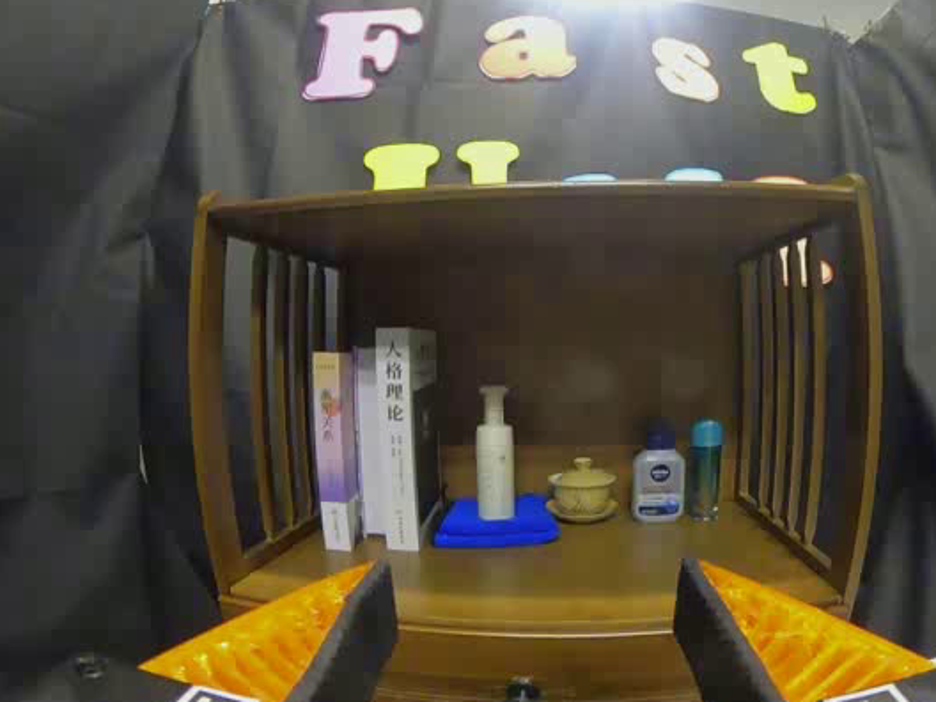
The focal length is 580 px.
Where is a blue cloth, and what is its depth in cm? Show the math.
Pixel: (529, 527)
Opposite edges: (440, 526), (552, 517)
Span in pixels = sqrt((552 - 440)**2 + (526 - 517)**2) = 112 px
Actual span ~ 12.6 cm
Distance from the camera = focal length * actual span / span in pixels = 580 * 12.6 / 112 = 65.2 cm
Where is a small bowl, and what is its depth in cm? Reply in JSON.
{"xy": [584, 483], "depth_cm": 67.9}
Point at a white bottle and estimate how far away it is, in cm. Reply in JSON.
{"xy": [499, 456], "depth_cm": 67.0}
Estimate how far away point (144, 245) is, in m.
0.941
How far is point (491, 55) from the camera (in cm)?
129.0
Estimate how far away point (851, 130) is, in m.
1.399
